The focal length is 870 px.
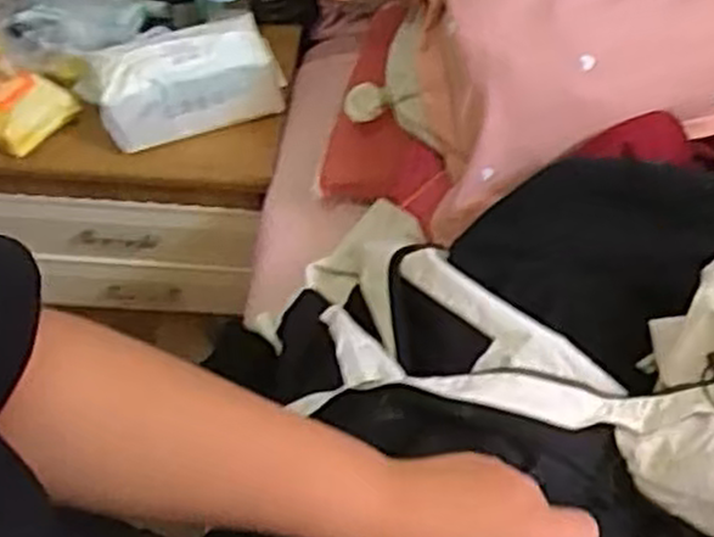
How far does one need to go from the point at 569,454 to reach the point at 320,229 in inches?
21.52

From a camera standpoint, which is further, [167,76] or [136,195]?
[136,195]

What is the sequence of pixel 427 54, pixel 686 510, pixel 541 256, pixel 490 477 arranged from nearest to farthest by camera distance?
pixel 490 477, pixel 686 510, pixel 541 256, pixel 427 54

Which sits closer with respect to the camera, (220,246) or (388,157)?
(388,157)

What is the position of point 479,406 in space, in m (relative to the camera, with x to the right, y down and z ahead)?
(0.096, 0.106, 0.681)

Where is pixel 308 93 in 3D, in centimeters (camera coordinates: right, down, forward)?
(-6.6, -23.9, 118.6)

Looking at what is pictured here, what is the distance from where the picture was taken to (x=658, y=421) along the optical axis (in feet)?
2.139

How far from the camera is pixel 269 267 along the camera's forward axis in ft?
3.693

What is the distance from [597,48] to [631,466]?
38.0 centimetres

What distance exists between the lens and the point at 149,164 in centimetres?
116.1

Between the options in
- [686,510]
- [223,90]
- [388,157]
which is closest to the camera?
[686,510]

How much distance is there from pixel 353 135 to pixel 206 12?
0.314 m

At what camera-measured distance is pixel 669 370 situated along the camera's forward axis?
27.28 inches

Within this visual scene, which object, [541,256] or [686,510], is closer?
[686,510]

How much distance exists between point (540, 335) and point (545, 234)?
99mm

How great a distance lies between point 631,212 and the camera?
75.3cm

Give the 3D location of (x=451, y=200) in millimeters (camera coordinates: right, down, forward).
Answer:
(94, -68, 858)

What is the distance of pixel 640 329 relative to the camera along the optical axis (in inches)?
29.21

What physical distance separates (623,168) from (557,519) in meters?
0.413

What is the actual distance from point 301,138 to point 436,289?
1.515ft

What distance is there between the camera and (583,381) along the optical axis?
0.695 metres

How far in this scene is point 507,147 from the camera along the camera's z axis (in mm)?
818

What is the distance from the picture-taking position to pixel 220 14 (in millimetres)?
1185
